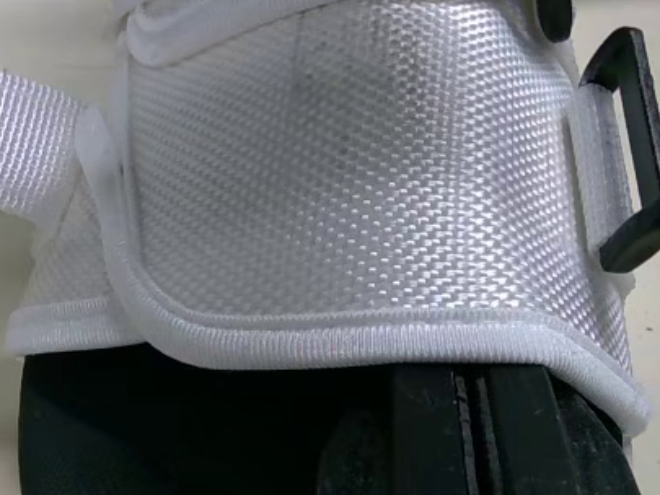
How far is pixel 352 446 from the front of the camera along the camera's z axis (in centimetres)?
6.5

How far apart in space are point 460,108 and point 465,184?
0.038 ft

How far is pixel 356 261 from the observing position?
0.076 meters

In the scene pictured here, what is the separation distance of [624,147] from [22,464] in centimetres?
11.4

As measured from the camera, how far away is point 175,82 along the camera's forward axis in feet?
0.365

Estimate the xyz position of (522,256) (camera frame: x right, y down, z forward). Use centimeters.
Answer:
(2.4, 0.1, 7.9)

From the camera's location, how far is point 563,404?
0.069 m

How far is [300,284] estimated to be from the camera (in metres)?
0.078

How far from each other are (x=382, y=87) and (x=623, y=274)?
0.048 metres

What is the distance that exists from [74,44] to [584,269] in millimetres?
177

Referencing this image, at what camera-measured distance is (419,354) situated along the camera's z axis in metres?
0.067

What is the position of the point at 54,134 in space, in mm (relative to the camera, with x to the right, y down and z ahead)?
(-58, -24, 142)

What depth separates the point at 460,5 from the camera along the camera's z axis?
0.304 feet

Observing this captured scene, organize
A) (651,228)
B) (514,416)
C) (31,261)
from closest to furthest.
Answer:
(514,416) < (651,228) < (31,261)

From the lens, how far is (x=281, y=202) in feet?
0.283

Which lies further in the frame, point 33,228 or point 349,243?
point 33,228

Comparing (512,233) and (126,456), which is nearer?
(512,233)

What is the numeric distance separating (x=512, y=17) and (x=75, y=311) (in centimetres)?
8.6

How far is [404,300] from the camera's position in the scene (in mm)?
71

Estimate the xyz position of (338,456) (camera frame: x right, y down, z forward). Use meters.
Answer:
(0.001, 0.021, 0.064)

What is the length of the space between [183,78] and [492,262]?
2.48 inches

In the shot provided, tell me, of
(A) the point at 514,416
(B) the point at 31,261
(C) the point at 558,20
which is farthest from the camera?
(B) the point at 31,261

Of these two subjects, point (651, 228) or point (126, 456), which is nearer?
point (651, 228)
